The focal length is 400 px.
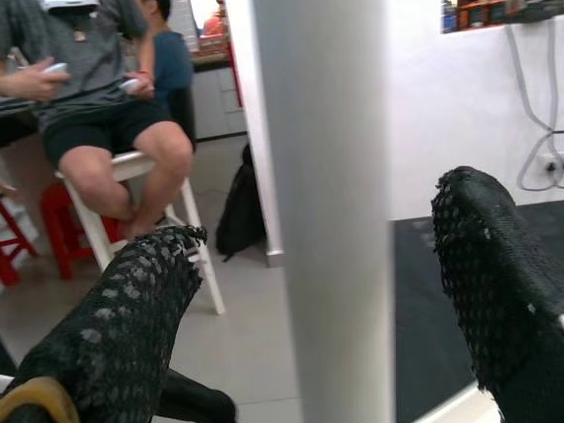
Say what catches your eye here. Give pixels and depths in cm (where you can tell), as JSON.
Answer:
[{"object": "person", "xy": [81, 89], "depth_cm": 102.3}, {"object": "white stool", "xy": [197, 222]}]

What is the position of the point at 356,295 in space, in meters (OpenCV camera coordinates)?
(0.019, 0.021, 0.101)

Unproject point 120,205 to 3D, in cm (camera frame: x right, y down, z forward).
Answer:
(-42.9, -1.8, 104.7)

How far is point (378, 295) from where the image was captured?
0.342 feet

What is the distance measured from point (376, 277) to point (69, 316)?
2.76 inches

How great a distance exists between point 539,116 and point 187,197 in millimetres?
1101

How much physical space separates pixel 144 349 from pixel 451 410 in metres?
0.196

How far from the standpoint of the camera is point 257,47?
94 mm

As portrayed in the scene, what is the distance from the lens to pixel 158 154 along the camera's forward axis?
1029 mm

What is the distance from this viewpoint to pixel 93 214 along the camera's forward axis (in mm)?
1076

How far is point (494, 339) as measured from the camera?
0.068 meters

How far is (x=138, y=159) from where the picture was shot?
1.037 m

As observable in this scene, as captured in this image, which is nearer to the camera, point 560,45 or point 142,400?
point 142,400

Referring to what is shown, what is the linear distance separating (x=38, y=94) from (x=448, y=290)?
1101 millimetres

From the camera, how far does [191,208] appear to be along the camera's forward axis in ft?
3.651

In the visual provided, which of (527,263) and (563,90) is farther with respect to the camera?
(563,90)

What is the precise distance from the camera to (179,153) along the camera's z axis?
103.4 centimetres

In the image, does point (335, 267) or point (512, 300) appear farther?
point (335, 267)
